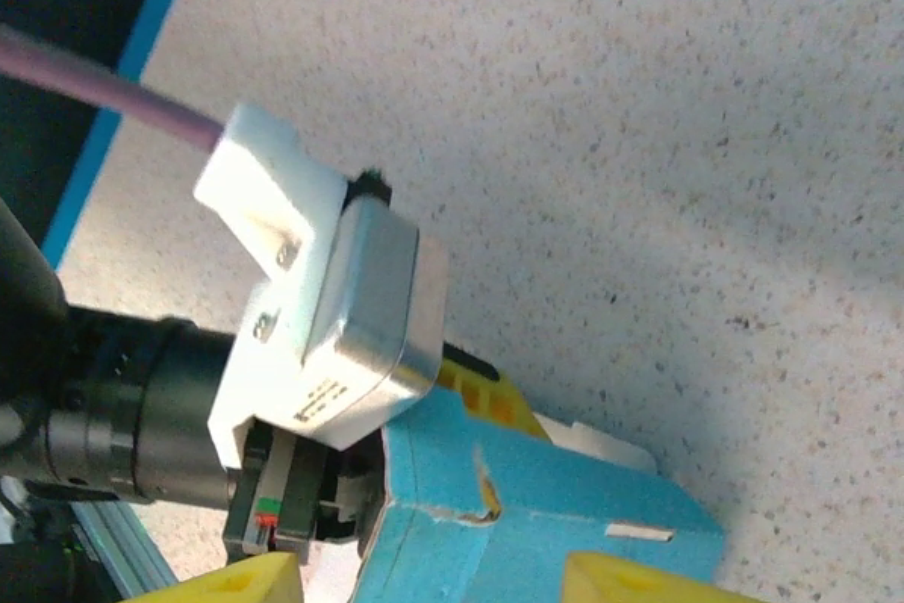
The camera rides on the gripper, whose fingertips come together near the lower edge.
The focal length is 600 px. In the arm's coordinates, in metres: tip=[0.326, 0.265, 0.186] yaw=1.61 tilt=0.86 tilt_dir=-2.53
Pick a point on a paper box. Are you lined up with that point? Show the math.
Paper box: pixel (542, 506)
Going straight down, the gripper lands at: (583, 548)
Error right in the picture ≈ -0.005 m
Error up in the picture ≈ 0.011 m
Picture right, in the arm's axes = (cos(yaw), sin(yaw)) = (cos(1.61), sin(1.61)) = (-0.039, 0.999)
Picture up, in the arm's axes = (-sin(yaw), cos(yaw)) = (-0.999, -0.039)
Move = error right * picture right + error up * picture up = -0.005 * (-0.039, 0.999) + 0.011 * (-0.999, -0.039) = (-0.011, -0.005) m
New position = tip + move = (0.326, 0.265) + (-0.011, -0.005) = (0.315, 0.260) m
Length of the move = sqrt((-0.011)^2 + (-0.005)^2) = 0.012 m
Lined up (within 0.02 m)? 0.012 < 0.02, so yes
